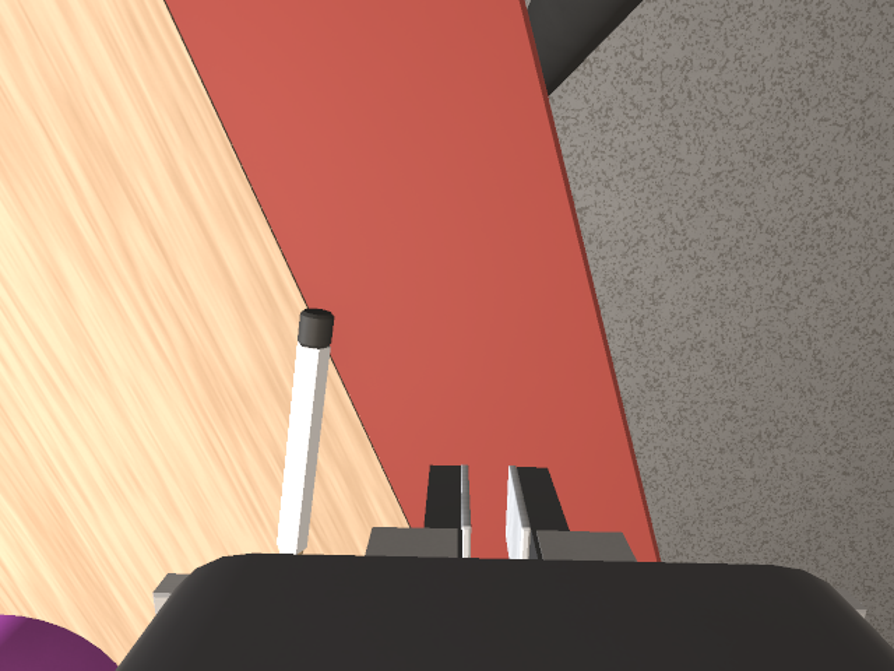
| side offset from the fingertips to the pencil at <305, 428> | left: 5.6 cm |
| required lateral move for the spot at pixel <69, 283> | left |
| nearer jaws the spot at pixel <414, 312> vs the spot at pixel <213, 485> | the spot at pixel <414, 312> |
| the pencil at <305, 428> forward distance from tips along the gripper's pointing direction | 2.3 cm |
